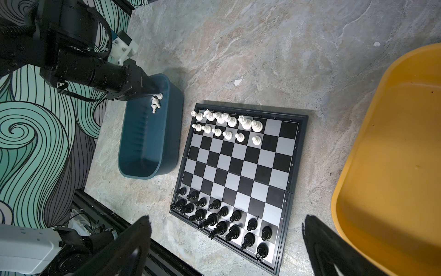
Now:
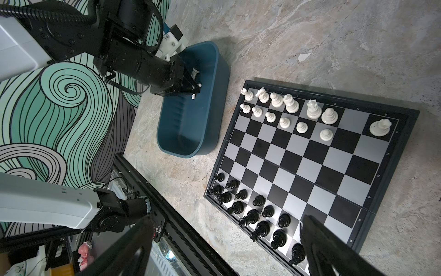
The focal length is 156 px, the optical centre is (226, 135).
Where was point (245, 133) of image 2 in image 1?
[200, 148]
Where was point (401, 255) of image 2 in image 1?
hidden
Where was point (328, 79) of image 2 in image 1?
[256, 97]
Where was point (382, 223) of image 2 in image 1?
[302, 200]
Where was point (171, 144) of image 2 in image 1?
[134, 168]
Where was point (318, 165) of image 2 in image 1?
[255, 164]
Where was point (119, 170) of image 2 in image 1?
[80, 207]
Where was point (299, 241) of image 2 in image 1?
[249, 230]
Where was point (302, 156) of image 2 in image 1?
[243, 160]
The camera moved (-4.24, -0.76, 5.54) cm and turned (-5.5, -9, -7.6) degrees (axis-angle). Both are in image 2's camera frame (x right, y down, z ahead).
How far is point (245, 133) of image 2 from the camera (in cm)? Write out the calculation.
In image 1: (200, 148)
Lens distortion: small
Corrected for the turn = (200, 148) rotated by (5.5, 9, 7.6) degrees = (224, 131)
Disparity in x = 224 − 245 = -21 px
Pixels from centre = 224 − 226 = -2 px
Depth = (focal length × move right − pixels from centre × move ahead) / disparity = (156 × (-4.24) − (-2) × 5.54) / (-21) = (-661.44 − (-11.08)) / (-21) = -650.36 / (-21) = 31.0 cm
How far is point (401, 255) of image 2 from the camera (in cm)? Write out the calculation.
In image 1: hidden, so can't triangulate
Depth ≈ 18.4 cm
